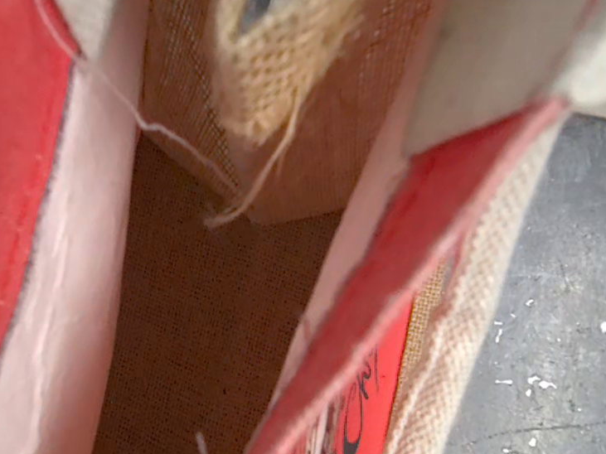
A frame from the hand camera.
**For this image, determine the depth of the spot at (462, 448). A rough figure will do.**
Approx. 0.28 m.

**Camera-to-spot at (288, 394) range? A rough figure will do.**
Approx. 0.07 m.

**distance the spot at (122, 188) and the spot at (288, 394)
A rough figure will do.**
Approx. 0.06 m.

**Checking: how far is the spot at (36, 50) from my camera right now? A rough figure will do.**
Approx. 0.07 m.

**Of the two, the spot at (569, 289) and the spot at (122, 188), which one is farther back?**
The spot at (569, 289).

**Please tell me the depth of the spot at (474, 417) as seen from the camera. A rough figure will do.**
Approx. 0.28 m.

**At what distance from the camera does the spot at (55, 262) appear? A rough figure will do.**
Approx. 0.09 m.

